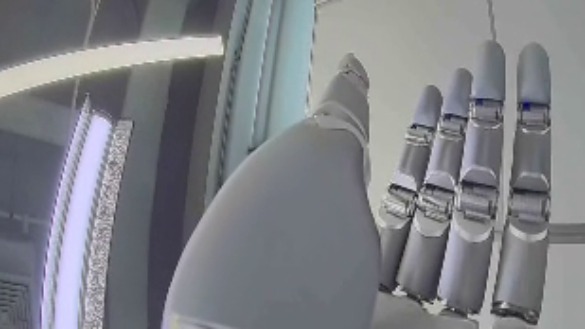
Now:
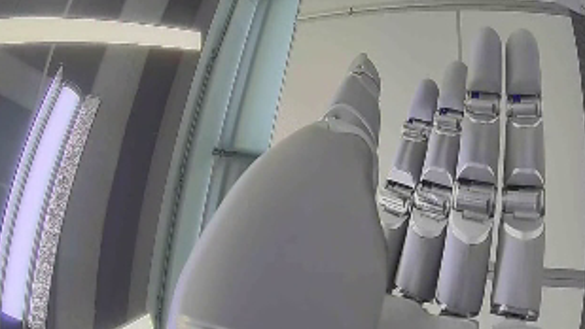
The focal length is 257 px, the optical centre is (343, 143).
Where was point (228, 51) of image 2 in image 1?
[250, 50]
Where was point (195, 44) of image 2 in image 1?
[218, 49]
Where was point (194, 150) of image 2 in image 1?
[228, 154]
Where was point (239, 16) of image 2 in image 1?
[257, 13]
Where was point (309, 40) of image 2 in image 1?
[332, 23]
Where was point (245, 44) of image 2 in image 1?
[266, 40]
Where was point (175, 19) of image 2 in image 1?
[194, 29]
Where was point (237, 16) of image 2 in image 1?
[255, 13]
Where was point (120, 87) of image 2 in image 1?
[148, 107]
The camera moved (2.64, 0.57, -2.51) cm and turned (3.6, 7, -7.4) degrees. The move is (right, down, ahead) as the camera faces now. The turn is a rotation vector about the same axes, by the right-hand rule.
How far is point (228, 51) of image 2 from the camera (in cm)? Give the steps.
Same point in image 1: (250, 50)
Lens distortion: too large to triangulate
Depth by eye ≈ 192.5 cm
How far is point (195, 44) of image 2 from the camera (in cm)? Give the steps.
Same point in image 1: (218, 49)
Lens distortion: too large to triangulate
Depth by eye ≈ 151.2 cm
